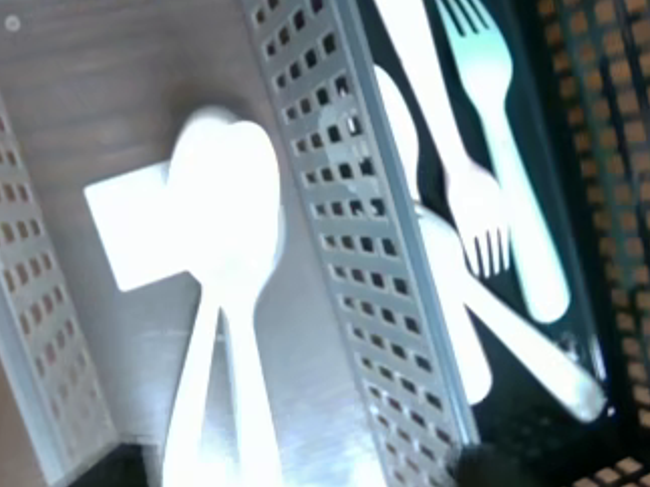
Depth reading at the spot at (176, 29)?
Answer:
The camera is 265 mm from the spot at (176, 29).
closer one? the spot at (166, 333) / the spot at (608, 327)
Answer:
The nearer one is the spot at (166, 333).
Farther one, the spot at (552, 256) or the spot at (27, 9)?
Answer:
My answer is the spot at (552, 256).
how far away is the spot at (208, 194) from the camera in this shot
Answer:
That's 267 mm.
